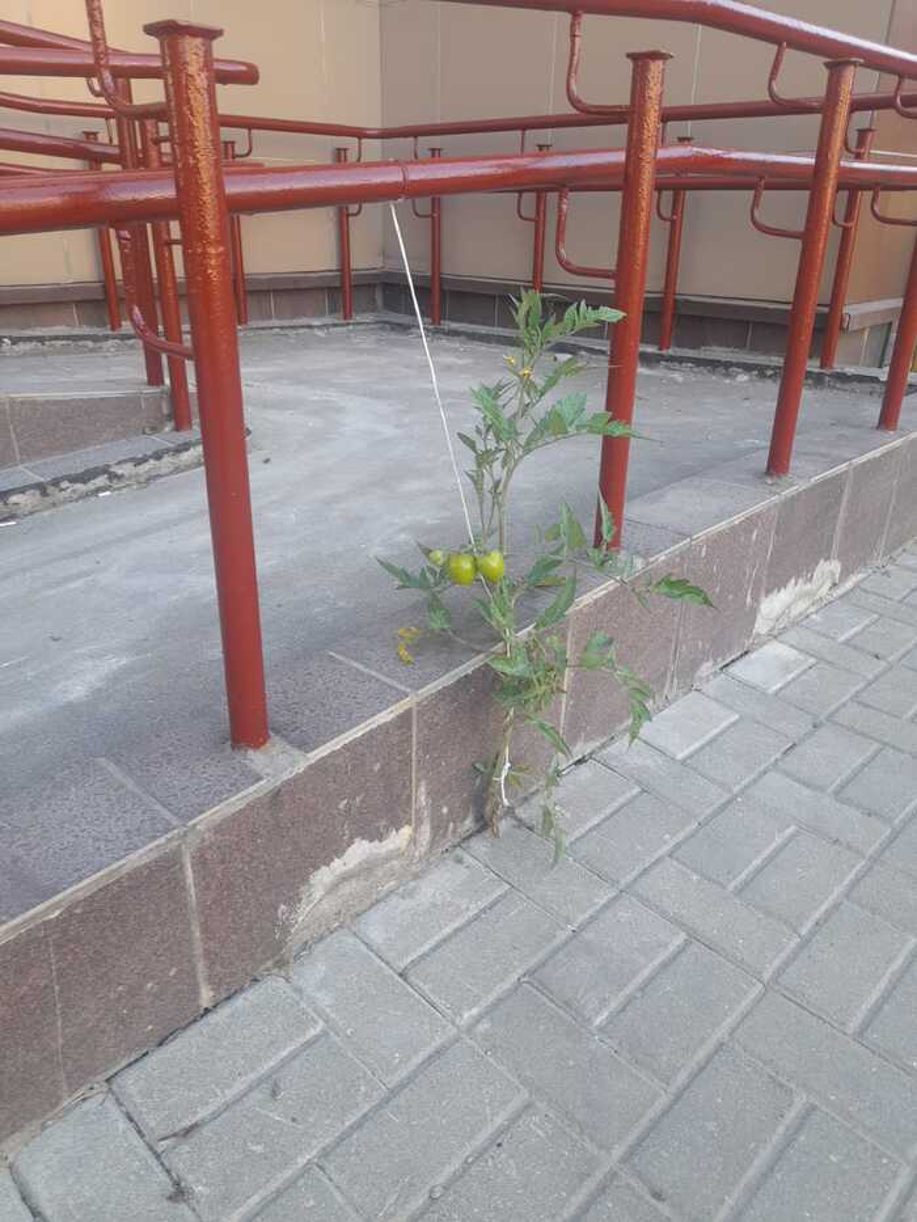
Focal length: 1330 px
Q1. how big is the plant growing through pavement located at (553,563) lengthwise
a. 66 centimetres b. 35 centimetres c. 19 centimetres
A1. a.

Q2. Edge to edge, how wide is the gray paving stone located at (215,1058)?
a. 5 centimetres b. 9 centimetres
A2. b.

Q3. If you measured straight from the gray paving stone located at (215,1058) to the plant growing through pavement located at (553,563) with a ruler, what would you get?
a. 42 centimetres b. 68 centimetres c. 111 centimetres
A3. b.

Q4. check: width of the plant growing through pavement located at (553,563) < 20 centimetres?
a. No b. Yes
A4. a.

